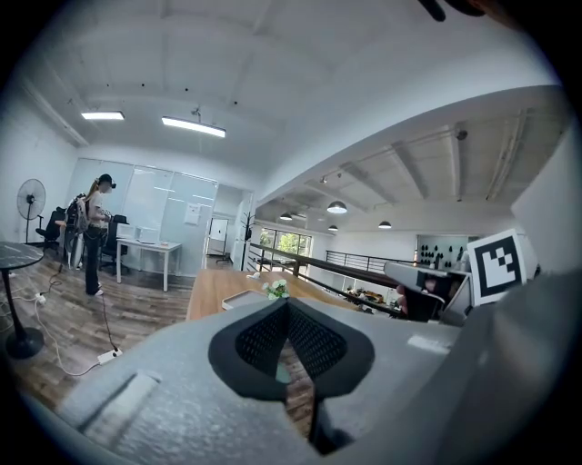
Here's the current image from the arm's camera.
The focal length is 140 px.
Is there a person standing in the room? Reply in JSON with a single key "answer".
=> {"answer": "yes"}
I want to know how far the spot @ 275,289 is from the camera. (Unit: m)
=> It's 0.65 meters away.
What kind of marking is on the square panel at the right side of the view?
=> It has a black-and-white blocky pattern, like a printed fiducial marker.
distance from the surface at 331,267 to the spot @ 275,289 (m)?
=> The distance is about 0.79 meters.
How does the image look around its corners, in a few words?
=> Dark, with heavy vignetting
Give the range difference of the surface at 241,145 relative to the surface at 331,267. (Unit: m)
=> Roughly 2.03 meters.
